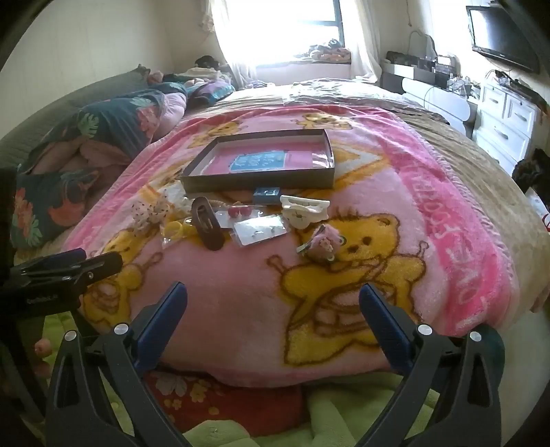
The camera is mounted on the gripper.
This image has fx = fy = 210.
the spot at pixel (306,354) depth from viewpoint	7.8 inches
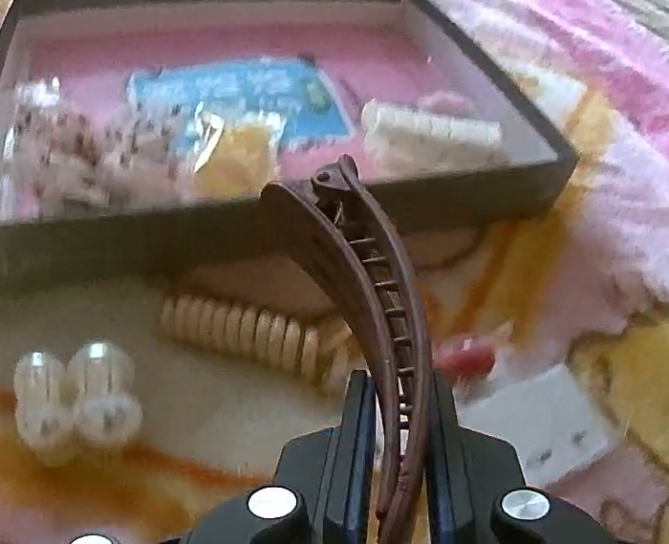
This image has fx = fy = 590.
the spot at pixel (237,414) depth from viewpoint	8.2 inches
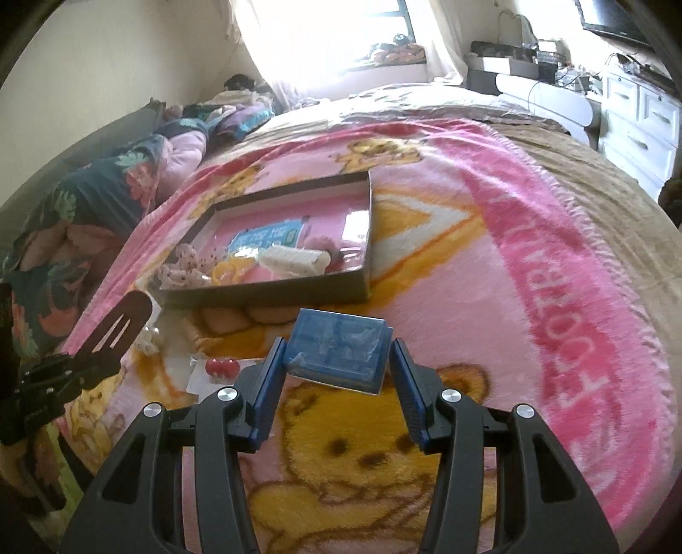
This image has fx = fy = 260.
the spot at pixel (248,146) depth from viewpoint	39.6 inches
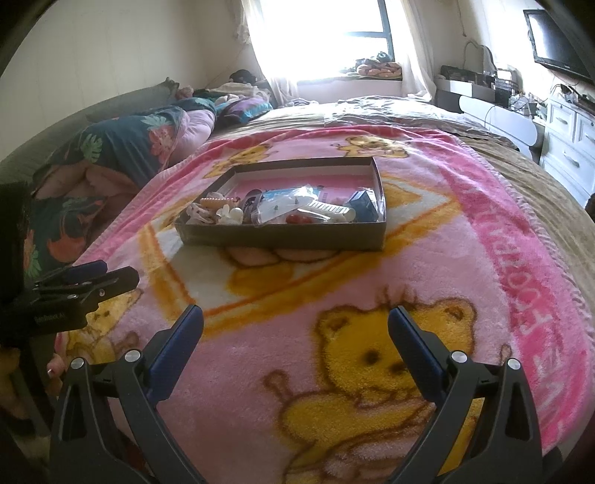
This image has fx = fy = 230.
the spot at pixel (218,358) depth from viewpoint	7.0 inches
